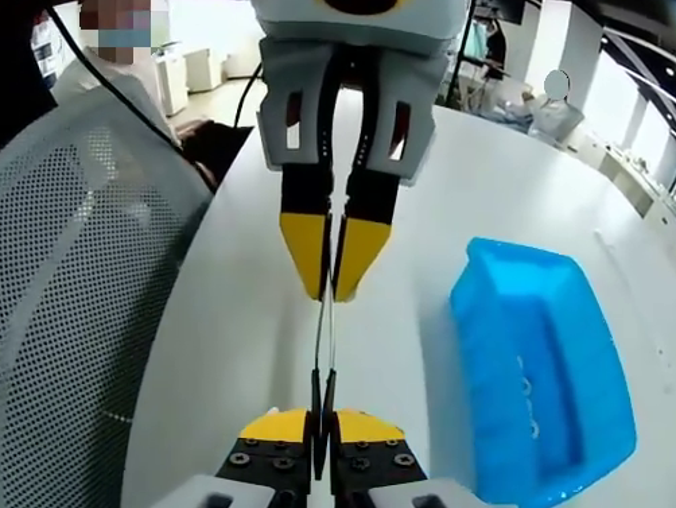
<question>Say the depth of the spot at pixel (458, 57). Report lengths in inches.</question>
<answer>53.4 inches</answer>
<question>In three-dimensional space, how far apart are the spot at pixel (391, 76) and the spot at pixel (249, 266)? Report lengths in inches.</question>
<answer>6.3 inches</answer>
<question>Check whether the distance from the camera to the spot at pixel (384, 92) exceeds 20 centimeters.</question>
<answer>no</answer>
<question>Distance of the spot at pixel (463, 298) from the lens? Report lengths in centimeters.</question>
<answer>17.9 centimeters</answer>
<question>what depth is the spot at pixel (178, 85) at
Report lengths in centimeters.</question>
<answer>244.4 centimeters</answer>
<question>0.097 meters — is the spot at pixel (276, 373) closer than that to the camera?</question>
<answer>no</answer>
